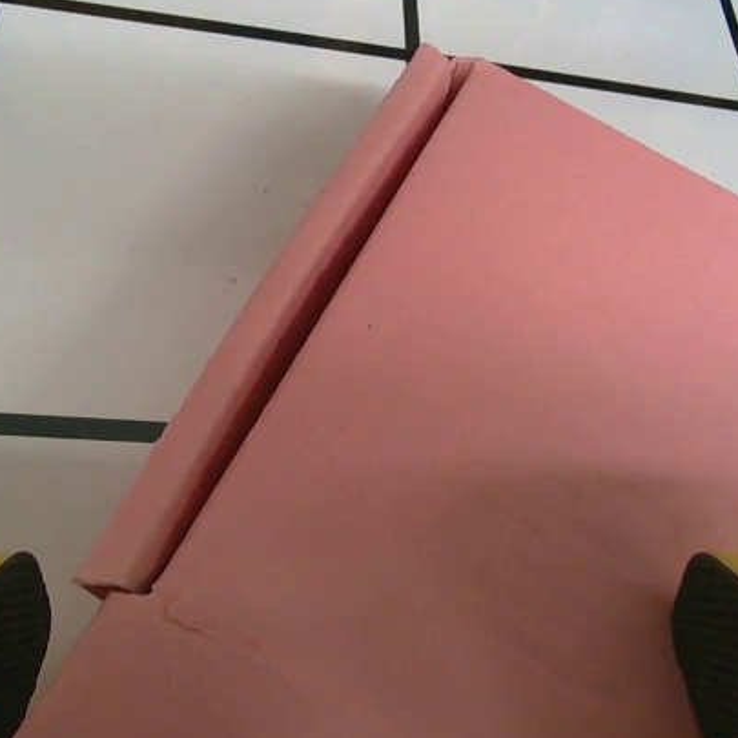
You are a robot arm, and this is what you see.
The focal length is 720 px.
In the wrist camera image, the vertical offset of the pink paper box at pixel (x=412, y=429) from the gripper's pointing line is 0.6 inches up.
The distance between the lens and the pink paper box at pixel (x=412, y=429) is 3.9 inches.
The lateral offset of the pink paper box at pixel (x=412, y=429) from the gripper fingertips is 0.3 inches to the right.
